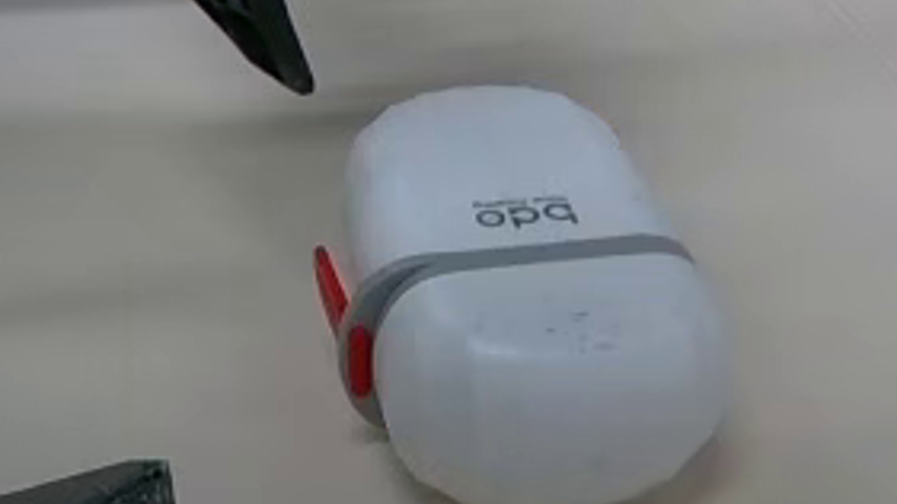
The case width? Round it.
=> Approximately 7 centimetres
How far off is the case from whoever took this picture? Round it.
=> Approximately 22 centimetres
